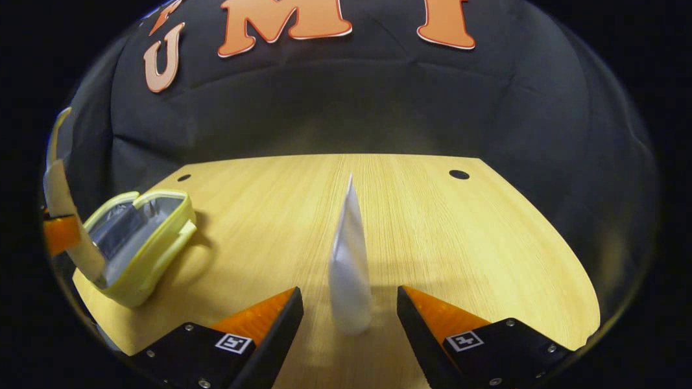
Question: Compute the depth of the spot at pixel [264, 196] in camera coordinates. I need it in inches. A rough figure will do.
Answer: The depth is 17in.

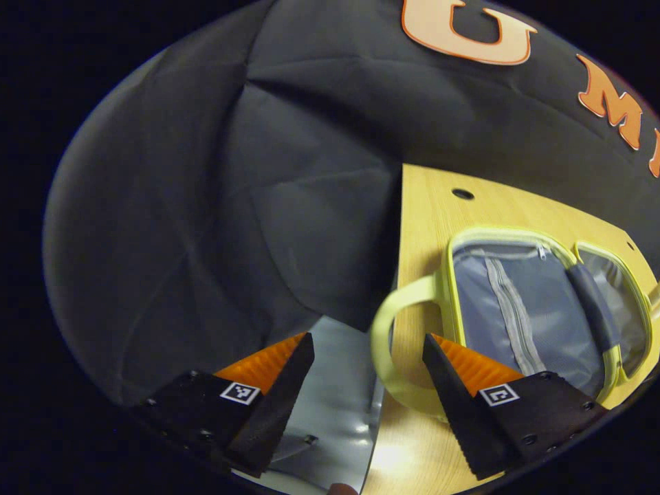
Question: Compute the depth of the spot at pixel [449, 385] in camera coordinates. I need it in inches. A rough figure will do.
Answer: The depth is 3in.

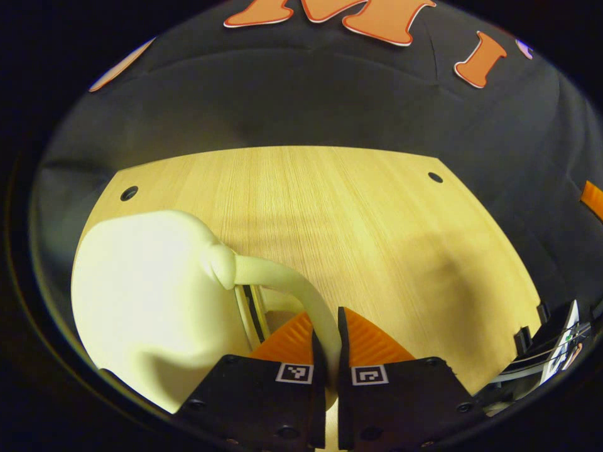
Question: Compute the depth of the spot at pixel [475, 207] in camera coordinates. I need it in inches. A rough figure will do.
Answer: The depth is 14in.

